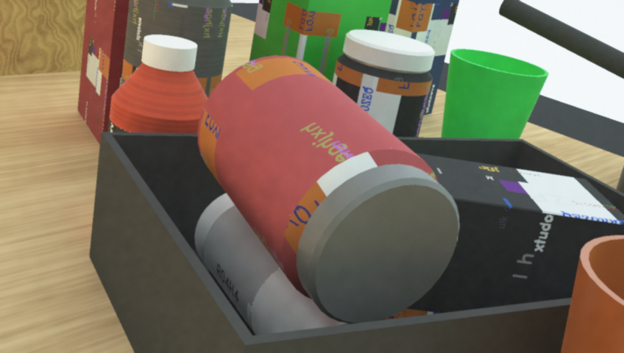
The cup at (489, 95) appears at a camera distance of 67.6 centimetres.
The camera is separated from point (352, 301) by 31.5 centimetres.
In this photo, of the jar at (327, 190) and point (494, 184), the one closer to the camera is the jar at (327, 190).
Point (232, 220) has a depth from the camera of 41.0 centimetres.
The distance separating the jar at (327, 190) and point (363, 179) is roughly 1.5 centimetres.
